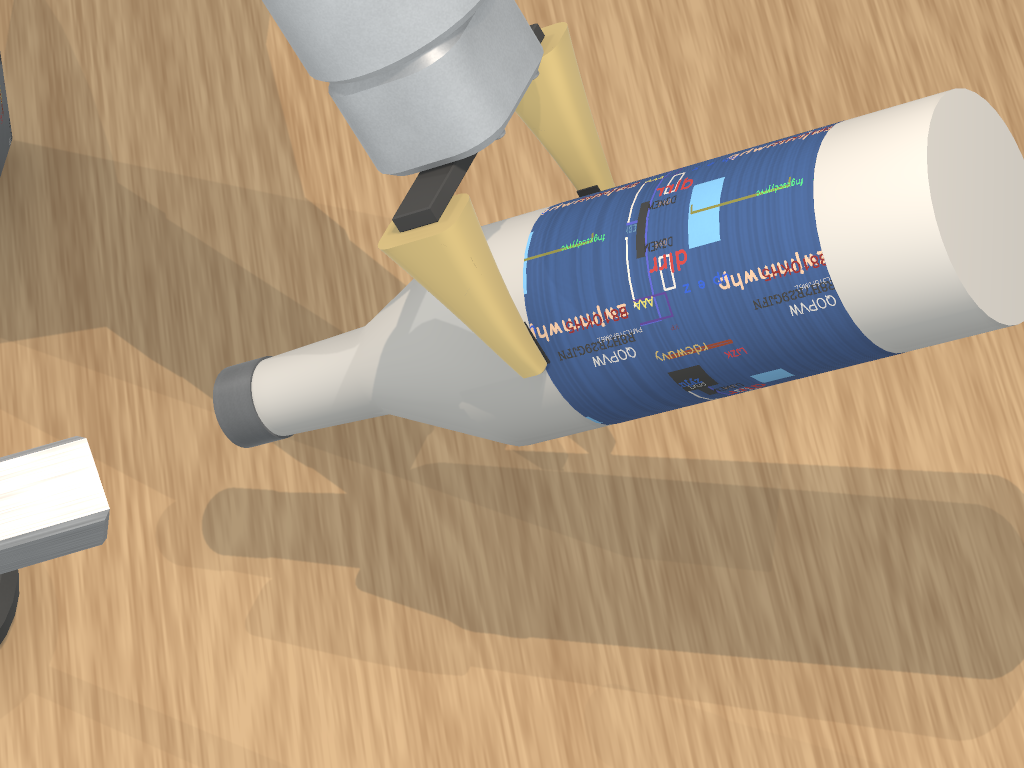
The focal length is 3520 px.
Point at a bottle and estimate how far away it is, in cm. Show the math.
Location: (692, 287)
Opposite edges: (596, 193), (651, 414)
Size in pixels = √((651 - 596)² + (414 - 193)²) = 228 px
Physical size ≈ 7.5 cm
Depth = focal length × physical size / size in pixels = 3520 × 7.5 / 228 = 115.8 cm
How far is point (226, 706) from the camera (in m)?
1.285
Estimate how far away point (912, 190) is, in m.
1.067
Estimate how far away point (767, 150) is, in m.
1.116
